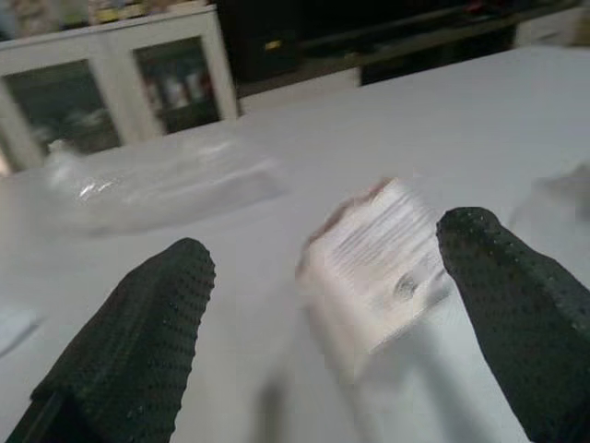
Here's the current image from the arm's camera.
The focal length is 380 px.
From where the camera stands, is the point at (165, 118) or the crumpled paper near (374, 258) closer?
The crumpled paper near (374, 258).

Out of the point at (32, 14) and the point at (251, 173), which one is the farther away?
The point at (32, 14).

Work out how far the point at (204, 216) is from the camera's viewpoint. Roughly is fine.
0.30 metres.

